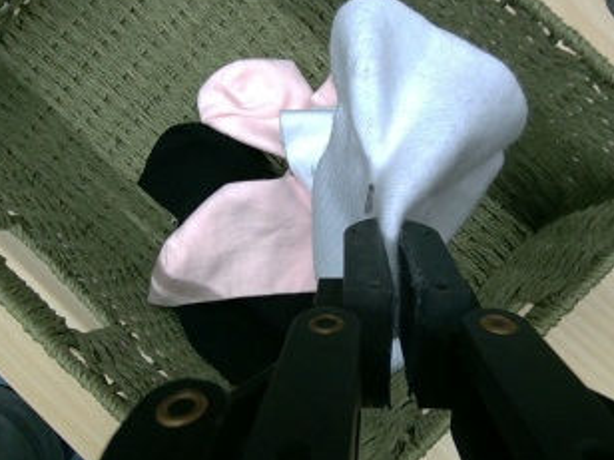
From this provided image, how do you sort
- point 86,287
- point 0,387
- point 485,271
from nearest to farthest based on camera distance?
point 86,287
point 485,271
point 0,387

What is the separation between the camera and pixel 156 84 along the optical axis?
321mm

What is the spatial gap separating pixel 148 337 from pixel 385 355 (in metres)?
0.220

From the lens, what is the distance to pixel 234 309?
298 millimetres

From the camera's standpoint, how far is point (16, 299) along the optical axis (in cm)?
21.1

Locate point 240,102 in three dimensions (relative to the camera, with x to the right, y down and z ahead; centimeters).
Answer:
(-4.4, -8.7, 29.9)

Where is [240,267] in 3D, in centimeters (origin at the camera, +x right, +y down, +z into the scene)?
(-4.2, 2.5, 28.8)

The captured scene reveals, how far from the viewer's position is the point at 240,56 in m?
0.312

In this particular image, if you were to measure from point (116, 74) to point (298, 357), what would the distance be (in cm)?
32.2

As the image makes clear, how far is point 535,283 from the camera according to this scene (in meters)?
0.209

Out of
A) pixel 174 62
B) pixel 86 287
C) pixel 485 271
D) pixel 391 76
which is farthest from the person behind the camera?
pixel 174 62

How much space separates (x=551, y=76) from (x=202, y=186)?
0.217m

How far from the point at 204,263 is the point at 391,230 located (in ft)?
0.635

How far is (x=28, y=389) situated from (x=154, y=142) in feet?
0.679

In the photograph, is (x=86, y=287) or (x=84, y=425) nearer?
(x=86, y=287)

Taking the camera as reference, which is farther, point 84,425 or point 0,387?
point 0,387

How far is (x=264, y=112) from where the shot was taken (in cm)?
29.6

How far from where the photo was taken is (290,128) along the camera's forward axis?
0.841ft

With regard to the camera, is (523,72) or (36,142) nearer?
(523,72)

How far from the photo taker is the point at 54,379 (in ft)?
1.113

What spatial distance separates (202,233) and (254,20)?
157 millimetres

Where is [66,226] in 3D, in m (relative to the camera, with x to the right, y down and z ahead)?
(-0.160, -0.003, 0.306)

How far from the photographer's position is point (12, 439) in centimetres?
36.8
